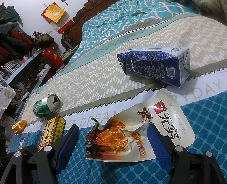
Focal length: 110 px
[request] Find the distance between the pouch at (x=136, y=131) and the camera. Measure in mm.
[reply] ~123 millimetres.
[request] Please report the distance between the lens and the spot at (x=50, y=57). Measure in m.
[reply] ~1.746 metres.
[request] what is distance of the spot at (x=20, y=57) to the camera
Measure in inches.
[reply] ~48.2 inches.
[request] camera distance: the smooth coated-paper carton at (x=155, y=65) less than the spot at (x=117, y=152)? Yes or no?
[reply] No.
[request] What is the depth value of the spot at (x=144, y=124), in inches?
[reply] ~4.8 inches.
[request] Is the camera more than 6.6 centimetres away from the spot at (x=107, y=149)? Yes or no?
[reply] Yes.
